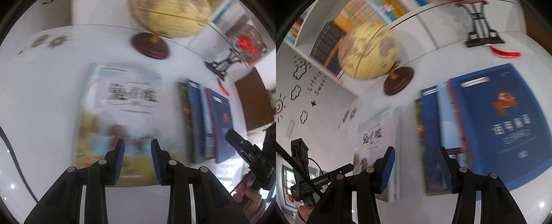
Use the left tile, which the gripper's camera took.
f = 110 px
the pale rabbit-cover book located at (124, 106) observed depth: 182 mm
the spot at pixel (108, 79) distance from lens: 189 mm
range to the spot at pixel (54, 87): 176 mm
